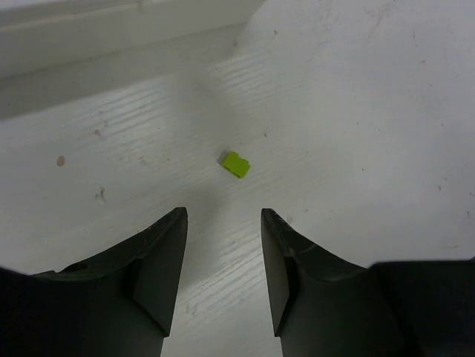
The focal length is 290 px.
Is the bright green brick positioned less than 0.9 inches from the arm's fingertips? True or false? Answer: False.
